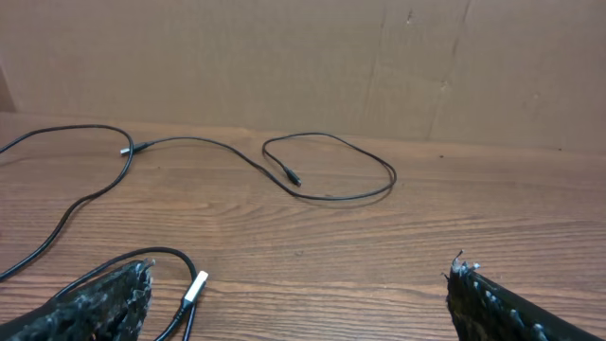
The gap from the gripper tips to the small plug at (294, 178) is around 0.362 m.
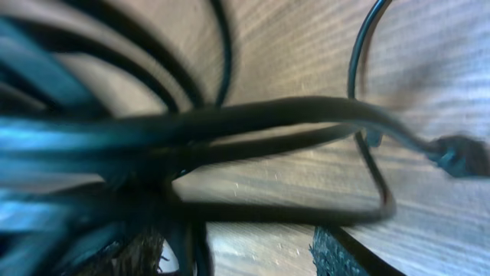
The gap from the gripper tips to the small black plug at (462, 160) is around 0.124 m.
